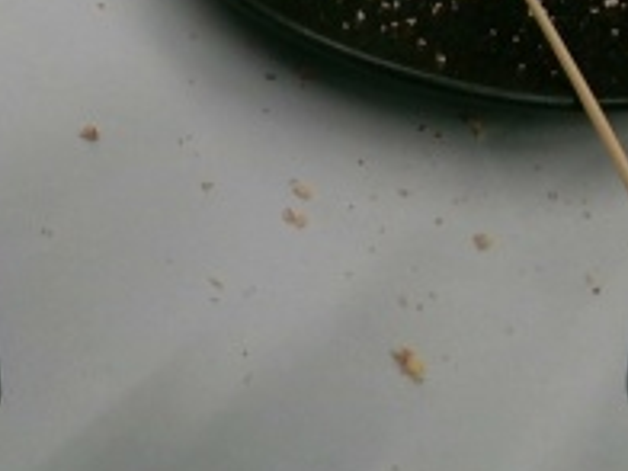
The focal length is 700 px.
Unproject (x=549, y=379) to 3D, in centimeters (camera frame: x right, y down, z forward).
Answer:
(4.8, 3.0, 14.9)

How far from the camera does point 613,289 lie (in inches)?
6.46

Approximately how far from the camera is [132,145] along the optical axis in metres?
0.167

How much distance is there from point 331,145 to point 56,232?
0.070 meters

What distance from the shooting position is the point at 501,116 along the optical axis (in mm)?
189

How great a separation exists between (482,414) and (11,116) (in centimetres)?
12.9

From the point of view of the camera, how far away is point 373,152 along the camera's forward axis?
0.578 ft

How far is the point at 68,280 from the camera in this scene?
0.475ft

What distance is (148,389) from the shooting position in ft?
0.442

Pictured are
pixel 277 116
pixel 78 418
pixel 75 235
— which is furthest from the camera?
pixel 277 116

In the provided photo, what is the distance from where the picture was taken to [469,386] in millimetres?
146

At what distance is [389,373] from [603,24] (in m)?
0.118

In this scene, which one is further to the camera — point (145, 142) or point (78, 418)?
point (145, 142)

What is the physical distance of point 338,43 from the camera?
0.161m

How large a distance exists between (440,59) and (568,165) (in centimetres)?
4.4

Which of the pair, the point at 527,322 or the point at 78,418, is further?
the point at 527,322

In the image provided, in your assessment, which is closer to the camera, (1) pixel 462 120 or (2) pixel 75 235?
(2) pixel 75 235

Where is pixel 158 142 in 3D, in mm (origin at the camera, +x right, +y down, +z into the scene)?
(-38, -23, 168)

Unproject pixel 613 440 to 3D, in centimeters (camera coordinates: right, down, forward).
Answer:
(5.9, 4.1, 14.4)

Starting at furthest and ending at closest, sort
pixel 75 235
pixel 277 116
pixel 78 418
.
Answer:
pixel 277 116 > pixel 75 235 > pixel 78 418

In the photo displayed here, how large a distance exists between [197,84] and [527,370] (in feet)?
0.345

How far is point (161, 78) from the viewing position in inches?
7.07

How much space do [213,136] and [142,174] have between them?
2.1cm
